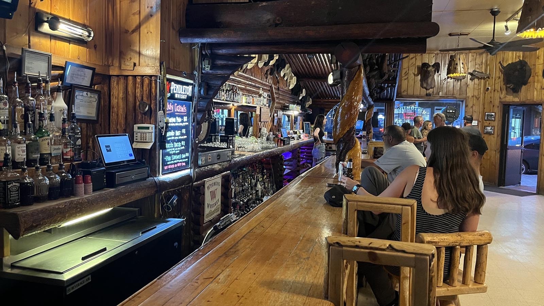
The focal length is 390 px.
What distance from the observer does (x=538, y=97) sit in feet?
33.1

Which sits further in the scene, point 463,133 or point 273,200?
point 273,200

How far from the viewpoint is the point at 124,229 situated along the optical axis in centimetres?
319

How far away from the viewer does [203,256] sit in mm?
2037

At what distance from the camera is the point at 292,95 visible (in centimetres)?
1084

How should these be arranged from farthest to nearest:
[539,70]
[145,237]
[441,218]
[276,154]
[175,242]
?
[539,70] > [276,154] > [175,242] > [145,237] > [441,218]

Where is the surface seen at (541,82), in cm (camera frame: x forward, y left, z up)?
(1004, -691, 181)

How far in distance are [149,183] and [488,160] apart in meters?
10.5

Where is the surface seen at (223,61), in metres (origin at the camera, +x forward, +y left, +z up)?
(4.12, 0.51, 0.96)

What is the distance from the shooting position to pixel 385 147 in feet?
13.7

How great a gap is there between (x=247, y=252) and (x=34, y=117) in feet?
5.59

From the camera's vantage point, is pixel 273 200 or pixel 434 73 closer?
pixel 273 200

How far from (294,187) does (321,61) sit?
242 inches

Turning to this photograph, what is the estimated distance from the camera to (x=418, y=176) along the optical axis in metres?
2.22

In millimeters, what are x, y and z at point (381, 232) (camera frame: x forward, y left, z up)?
(2492, -699, -502)

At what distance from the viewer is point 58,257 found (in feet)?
8.02

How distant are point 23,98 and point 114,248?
1165 millimetres

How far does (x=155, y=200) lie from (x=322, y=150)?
6258 millimetres

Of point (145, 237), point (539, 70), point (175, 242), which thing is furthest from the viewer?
point (539, 70)

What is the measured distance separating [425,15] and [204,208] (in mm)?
2984

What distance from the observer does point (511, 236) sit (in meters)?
5.71

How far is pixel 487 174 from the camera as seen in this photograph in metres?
11.1

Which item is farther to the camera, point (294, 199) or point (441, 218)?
point (294, 199)
